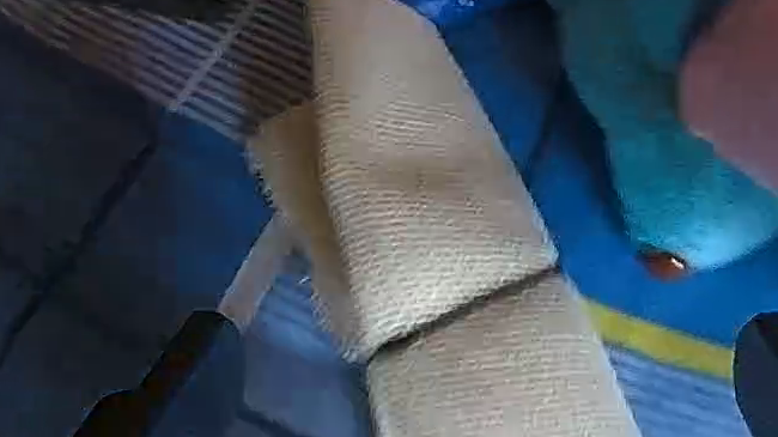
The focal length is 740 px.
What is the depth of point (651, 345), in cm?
14.5
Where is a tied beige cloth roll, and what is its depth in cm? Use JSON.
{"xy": [505, 431], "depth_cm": 11.9}
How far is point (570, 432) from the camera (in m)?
0.120
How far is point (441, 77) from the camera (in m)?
0.152
